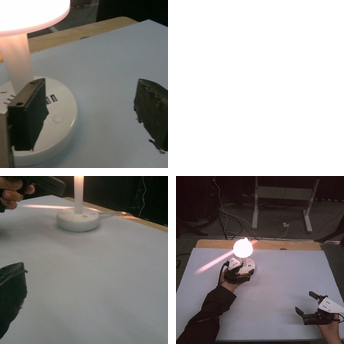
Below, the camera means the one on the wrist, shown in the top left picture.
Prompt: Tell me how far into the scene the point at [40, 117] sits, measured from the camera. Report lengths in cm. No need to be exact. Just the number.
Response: 9

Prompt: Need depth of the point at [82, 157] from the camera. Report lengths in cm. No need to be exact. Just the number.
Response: 17

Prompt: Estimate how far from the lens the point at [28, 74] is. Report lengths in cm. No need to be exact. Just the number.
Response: 14

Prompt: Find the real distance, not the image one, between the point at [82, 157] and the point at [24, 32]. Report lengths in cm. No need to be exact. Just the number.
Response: 15

